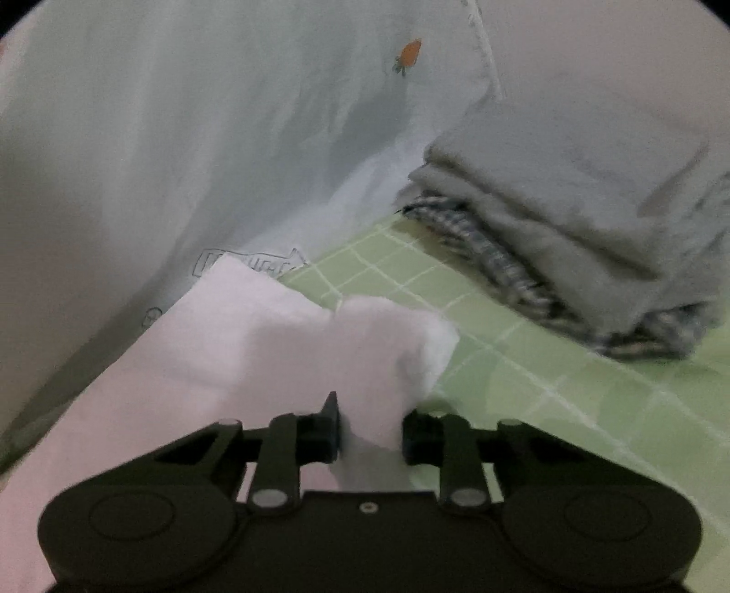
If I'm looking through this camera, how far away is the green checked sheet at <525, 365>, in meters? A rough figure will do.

Maybe 0.17m.

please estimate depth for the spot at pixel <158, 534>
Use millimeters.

About 39mm from the camera.

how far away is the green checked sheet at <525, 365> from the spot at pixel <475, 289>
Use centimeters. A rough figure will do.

Looks like 7cm.

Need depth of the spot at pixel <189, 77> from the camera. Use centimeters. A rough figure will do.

Depth: 21cm.

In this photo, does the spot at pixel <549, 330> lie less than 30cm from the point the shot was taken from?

yes

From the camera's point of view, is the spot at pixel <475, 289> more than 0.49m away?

no

